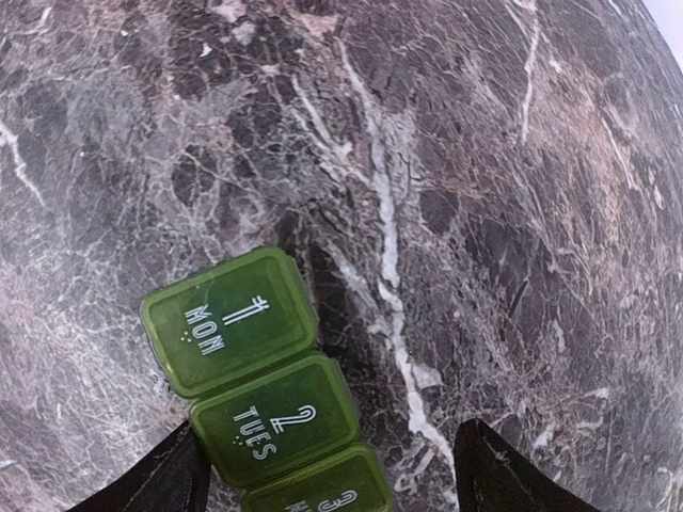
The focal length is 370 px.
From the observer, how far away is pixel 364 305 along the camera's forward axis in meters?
0.118

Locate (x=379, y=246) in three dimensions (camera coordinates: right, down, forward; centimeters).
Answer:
(1.6, -0.3, 12.0)

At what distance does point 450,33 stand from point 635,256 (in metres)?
0.152

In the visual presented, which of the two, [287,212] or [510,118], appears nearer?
[287,212]

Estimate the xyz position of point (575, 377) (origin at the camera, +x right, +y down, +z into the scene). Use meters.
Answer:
(0.113, 0.056, 0.137)

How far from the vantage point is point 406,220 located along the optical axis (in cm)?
12.3

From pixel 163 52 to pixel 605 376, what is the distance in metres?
0.243

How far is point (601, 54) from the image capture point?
16.2cm

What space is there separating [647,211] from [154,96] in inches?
9.99

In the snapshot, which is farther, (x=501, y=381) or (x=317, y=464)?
(x=501, y=381)

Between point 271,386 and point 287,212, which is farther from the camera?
point 287,212

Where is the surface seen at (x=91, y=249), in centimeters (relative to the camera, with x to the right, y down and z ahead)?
(-7.7, -0.3, 10.0)

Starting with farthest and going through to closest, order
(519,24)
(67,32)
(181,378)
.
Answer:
(519,24) > (67,32) > (181,378)

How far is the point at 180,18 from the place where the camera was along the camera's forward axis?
0.110 meters

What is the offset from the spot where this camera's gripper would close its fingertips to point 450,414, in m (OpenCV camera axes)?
(0.044, 0.006, 0.029)

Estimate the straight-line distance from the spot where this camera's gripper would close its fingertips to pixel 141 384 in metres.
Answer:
0.062

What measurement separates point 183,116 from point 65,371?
9.4 centimetres

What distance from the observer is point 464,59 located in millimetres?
135

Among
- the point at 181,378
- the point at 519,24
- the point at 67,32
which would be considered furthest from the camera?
the point at 519,24

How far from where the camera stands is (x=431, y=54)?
131mm

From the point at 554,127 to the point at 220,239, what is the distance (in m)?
0.154

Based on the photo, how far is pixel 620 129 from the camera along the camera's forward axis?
0.158 meters

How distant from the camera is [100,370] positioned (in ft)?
0.320

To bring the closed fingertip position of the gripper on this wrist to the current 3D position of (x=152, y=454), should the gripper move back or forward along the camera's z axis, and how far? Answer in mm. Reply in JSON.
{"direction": "back", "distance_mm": 22}

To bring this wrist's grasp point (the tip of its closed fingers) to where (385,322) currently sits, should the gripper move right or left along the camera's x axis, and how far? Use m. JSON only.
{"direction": "right", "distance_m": 0.018}

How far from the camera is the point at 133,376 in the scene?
10.0 cm

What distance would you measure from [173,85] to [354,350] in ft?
0.357
